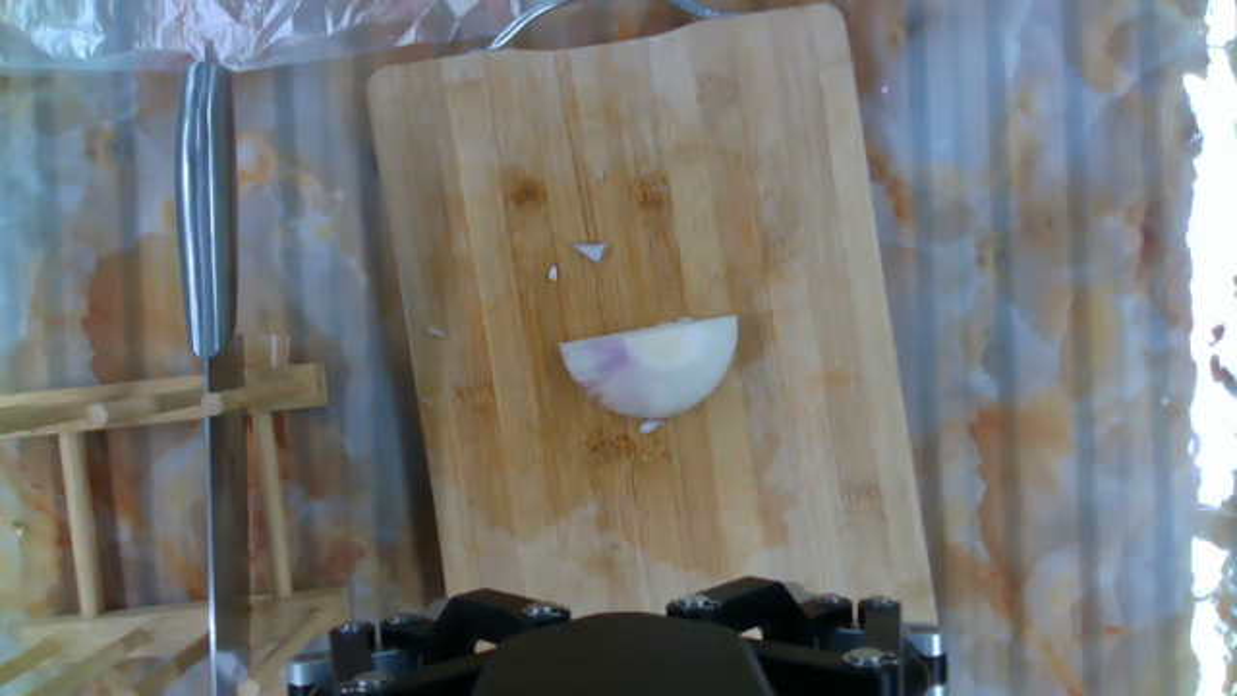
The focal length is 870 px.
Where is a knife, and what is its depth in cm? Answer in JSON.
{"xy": [203, 128], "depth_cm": 34.5}
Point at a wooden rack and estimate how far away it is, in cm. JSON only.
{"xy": [91, 638], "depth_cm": 43.1}
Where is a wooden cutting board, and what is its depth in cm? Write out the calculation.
Location: (667, 145)
Opposite edges: (418, 380), (886, 308)
Size in the image = sqrt((886 - 418)^2 + (380 - 308)^2) = 474 px
Actual size: about 23.4 cm
Depth = focal length * actual size / size in the image = 870 * 23.4 / 474 = 42.9 cm
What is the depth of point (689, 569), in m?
0.434
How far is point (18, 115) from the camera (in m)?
0.438
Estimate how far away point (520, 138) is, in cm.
42.8
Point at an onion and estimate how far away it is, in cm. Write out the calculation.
Location: (650, 370)
Opposite edges: (582, 386), (730, 359)
Size in the image = sqrt((730 - 582)^2 + (386 - 359)^2) = 150 px
Actual size: about 7.2 cm
Depth = focal length * actual size / size in the image = 870 * 7.2 / 150 = 41.8 cm
